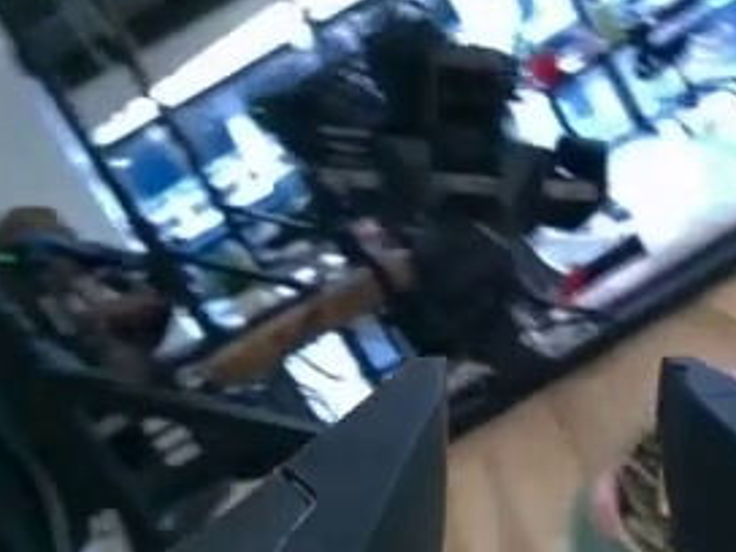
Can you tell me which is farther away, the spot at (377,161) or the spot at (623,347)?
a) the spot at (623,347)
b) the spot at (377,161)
a
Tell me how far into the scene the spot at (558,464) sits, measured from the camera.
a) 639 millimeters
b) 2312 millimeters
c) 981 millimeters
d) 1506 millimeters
a
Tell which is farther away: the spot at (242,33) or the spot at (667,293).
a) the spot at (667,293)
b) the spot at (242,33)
b
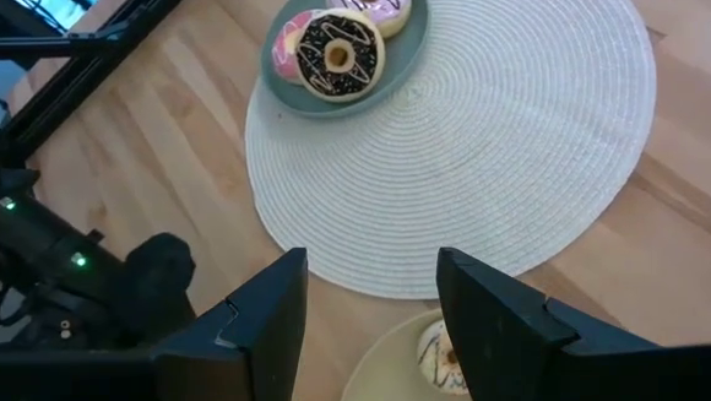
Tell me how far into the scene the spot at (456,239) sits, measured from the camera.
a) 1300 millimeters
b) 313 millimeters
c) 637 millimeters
b
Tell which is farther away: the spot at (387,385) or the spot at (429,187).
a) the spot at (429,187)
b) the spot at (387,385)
a
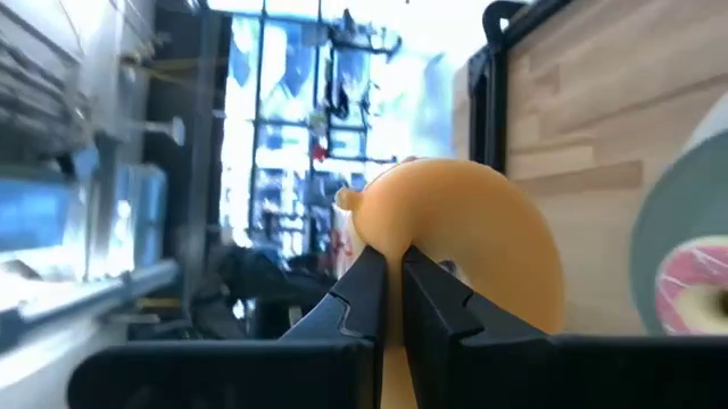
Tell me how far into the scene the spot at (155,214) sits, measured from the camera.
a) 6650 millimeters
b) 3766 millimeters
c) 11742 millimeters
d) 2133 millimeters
b
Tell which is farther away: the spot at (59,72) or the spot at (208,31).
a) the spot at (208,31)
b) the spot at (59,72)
a
